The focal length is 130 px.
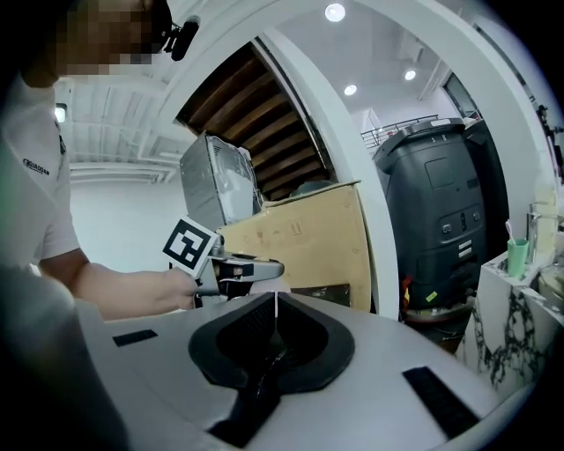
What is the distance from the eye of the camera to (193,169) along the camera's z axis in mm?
994

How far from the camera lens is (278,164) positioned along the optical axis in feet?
6.78

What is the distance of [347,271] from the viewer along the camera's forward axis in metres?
0.34

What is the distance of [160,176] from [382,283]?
3.21 m

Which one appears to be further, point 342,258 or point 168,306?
point 342,258

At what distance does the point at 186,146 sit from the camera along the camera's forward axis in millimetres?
1769

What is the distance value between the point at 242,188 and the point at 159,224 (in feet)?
6.66

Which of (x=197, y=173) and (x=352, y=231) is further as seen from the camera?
(x=197, y=173)

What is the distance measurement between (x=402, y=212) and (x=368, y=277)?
491 mm

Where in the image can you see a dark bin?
[441, 220]

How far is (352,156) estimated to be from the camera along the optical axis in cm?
46.3

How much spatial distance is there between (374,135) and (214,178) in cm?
708.8

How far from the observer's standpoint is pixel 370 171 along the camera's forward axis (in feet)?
1.45

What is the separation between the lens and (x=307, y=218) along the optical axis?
346 mm

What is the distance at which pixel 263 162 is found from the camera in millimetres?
1955

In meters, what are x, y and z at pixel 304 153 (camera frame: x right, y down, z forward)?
(0.366, -1.095, 1.869)

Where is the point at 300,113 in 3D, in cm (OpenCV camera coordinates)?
(23.6, -135.3, 131.4)

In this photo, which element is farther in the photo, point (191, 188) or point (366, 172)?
point (191, 188)
